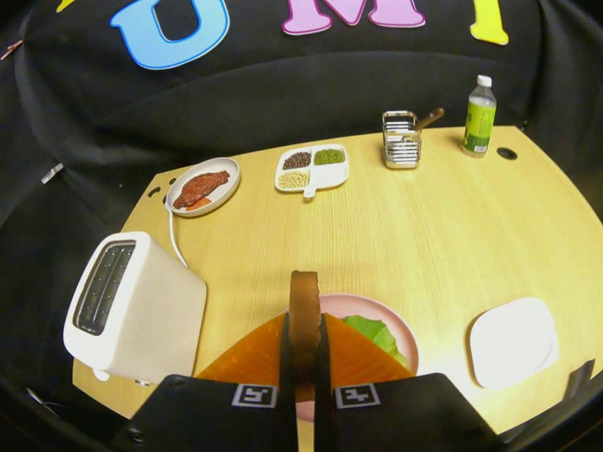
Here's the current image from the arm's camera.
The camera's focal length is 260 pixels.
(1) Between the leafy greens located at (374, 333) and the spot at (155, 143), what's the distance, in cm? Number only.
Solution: 80.3
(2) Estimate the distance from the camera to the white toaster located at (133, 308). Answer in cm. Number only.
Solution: 22.7
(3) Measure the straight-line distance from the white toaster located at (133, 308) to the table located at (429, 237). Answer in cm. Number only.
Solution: 42.4
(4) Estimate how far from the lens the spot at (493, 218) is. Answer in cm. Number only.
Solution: 36.1
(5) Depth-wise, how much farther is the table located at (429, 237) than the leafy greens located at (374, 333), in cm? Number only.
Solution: 10.3
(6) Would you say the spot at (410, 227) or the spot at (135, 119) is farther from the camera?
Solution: spot at (135, 119)
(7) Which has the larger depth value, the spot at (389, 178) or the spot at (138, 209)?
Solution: spot at (138, 209)
